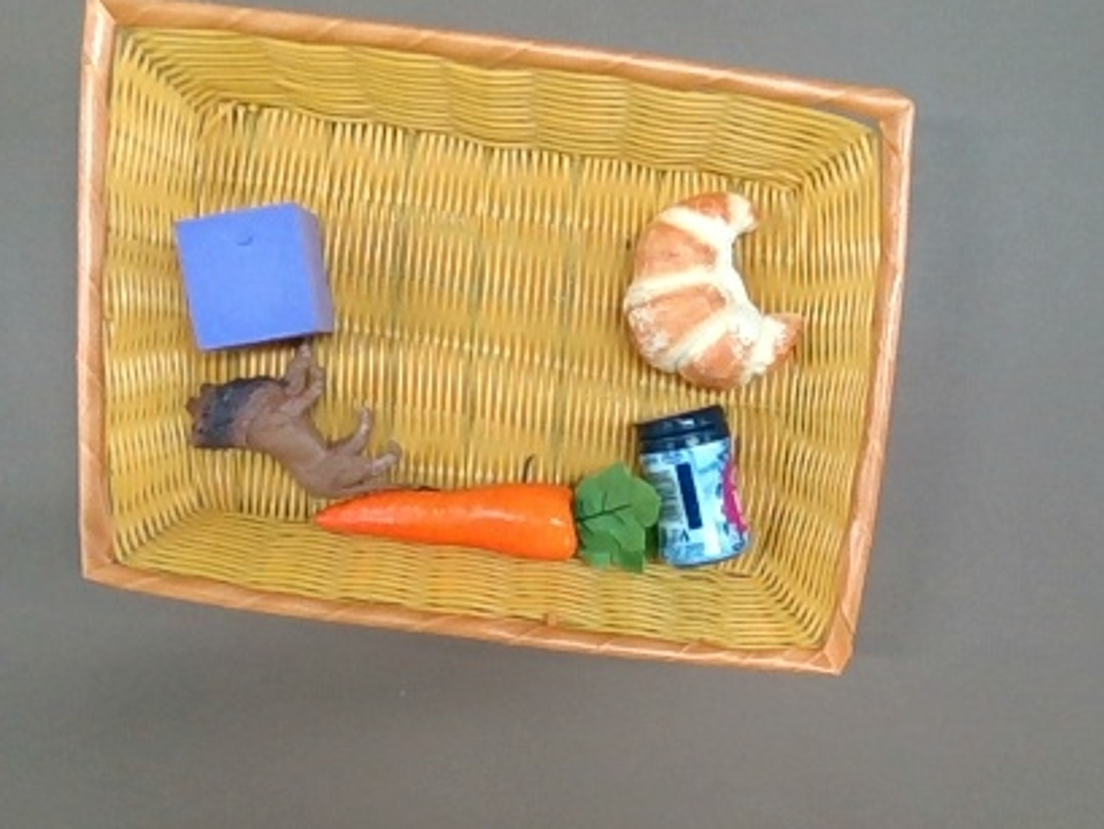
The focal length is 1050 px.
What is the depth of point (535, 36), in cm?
54.0
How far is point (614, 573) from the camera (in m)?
0.566
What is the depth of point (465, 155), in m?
0.542
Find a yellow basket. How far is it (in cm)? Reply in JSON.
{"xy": [481, 179], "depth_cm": 54.4}
